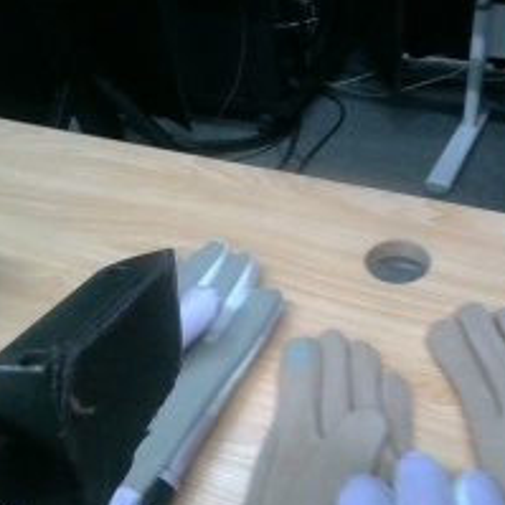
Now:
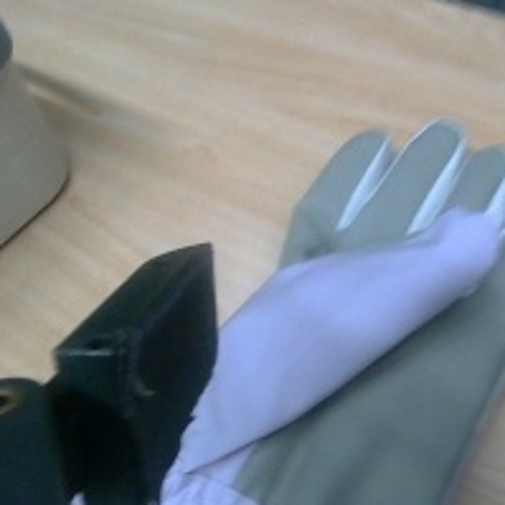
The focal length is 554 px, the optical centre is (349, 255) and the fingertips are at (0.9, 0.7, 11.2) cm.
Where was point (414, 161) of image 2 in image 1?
[191, 265]
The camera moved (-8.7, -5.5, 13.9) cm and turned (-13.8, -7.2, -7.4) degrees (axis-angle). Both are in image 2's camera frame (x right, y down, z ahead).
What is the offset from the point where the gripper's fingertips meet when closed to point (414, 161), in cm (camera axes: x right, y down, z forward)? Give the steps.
Match in image 1: (191, 265)
Lens distortion: small
Without the rotation = (191, 265) rotated by (13.8, 7.2, 7.4) degrees = (269, 115)
Shift in x = 269 - 414 = -145 px
Pixels from centre = 269 - 349 = -80 px
Depth = (focal length * move right - pixels from centre * move ahead) / shift = (554 * (-8.7) - (-80) * 13.9) / (-145) = (-4819.8 - (-1112)) / (-145) = -3707.8 / (-145) = 25.6 cm
Right of the camera = (x - centre x) * depth / focal length = (414 - 349) * 25.6 / 554 = 3.0 cm
Down from the camera = (y - centre y) * depth / focal length = (161 - 255) * 25.6 / 554 = -4.3 cm
From the fingertips = (right, down, depth) - fingertips = (3.0, -4.3, 25.6) - (0.9, 0.7, 11.2) = (2.1, -5.0, 14.4) cm
Between the fingers? no
